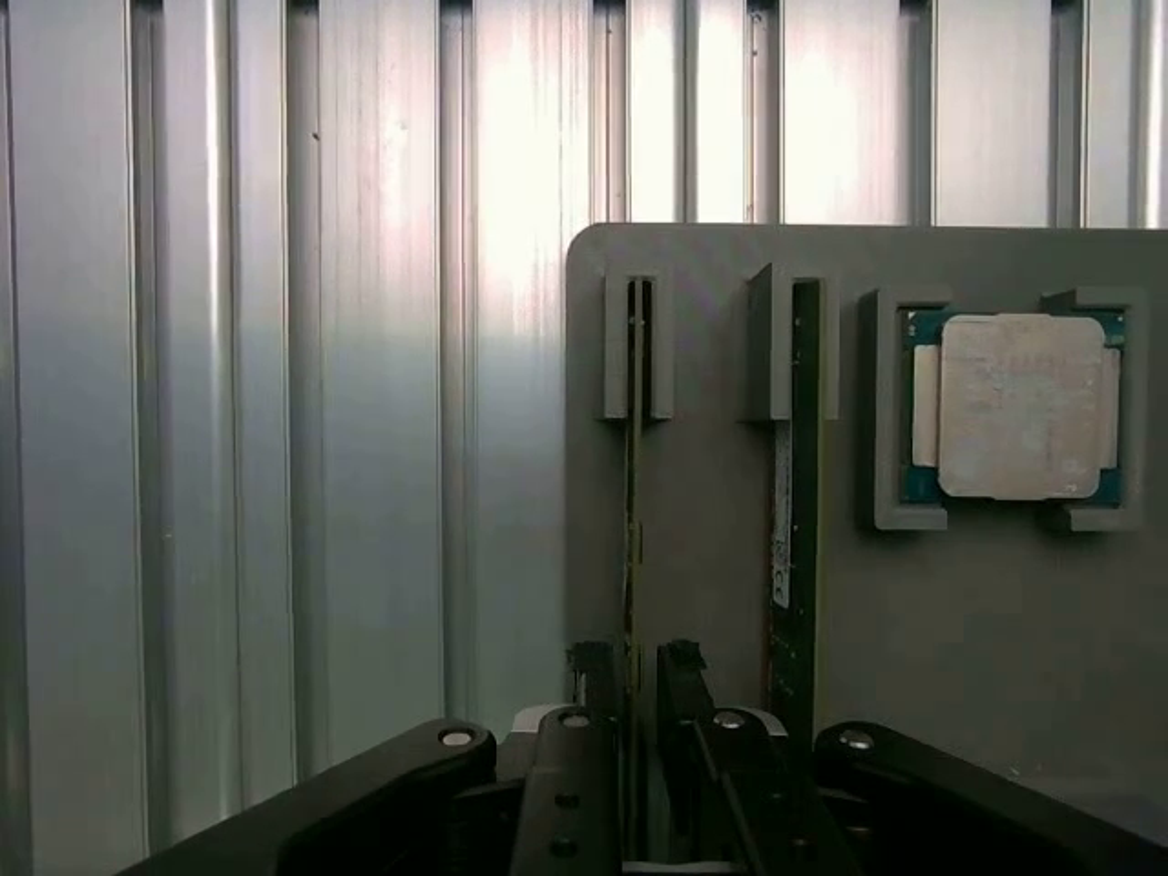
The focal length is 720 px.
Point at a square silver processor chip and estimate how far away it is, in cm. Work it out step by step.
Pixel: (1024, 406)
Edge pixels: (1022, 314), (1022, 499)
Span in pixels = 499 - 314 = 185 px
Actual span ≈ 4.3 cm
Depth = focal length · actual span / span in pixels = 720 · 4.3 / 185 = 16.7 cm
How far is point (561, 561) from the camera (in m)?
0.185
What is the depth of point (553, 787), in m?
0.087
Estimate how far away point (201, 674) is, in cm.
18.8
